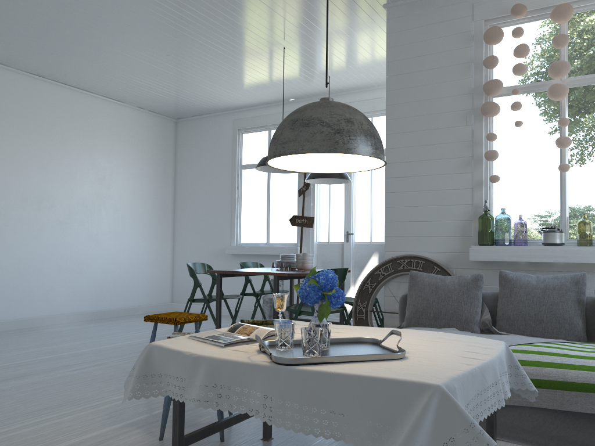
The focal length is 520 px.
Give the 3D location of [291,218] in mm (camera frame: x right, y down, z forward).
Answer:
(-98, -220, 8269)

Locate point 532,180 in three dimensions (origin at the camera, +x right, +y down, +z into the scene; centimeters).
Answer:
(208, -46, 455)

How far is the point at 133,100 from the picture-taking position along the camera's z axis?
8730 millimetres

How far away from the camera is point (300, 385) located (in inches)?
76.3

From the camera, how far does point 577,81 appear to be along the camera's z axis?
4.39 metres

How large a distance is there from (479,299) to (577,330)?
72 centimetres

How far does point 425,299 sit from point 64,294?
5915mm

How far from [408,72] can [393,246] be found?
5.69ft

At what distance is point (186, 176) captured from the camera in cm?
979

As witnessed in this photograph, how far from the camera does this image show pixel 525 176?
4585mm

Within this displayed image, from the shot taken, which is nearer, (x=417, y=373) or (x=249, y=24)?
(x=417, y=373)

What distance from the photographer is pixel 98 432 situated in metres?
3.22

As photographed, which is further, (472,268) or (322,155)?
(472,268)

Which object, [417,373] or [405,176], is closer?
[417,373]

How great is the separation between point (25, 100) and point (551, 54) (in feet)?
22.3

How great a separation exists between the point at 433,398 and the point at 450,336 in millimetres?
1056

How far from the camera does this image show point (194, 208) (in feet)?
31.7

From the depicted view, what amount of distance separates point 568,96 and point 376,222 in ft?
12.2

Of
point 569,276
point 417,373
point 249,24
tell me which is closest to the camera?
point 417,373

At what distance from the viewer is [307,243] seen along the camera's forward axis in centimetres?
834

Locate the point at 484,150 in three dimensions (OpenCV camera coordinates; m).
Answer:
(1.72, -0.75, 4.73)

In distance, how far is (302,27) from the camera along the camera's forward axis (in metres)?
5.79

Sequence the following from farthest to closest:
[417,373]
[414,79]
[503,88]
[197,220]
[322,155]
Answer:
[197,220]
[414,79]
[503,88]
[322,155]
[417,373]
